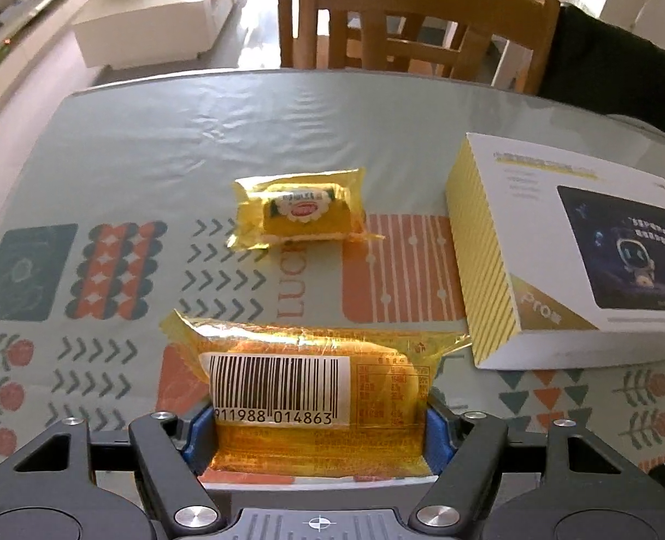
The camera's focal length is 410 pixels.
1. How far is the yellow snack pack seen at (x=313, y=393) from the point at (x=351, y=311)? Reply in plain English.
In the real scene, the yellow snack pack seen at (x=313, y=393) and the point at (x=351, y=311) are separated by 0.185m, point to point.
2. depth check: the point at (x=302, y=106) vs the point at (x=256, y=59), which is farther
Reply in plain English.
Between the point at (x=302, y=106) and the point at (x=256, y=59), the one lying at greater depth is the point at (x=256, y=59).
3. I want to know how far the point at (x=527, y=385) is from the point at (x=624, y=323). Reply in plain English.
The straight-line distance between the point at (x=527, y=385) and the point at (x=624, y=323) is 0.090m.
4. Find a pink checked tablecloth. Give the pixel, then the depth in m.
I can't find the pink checked tablecloth in this picture.
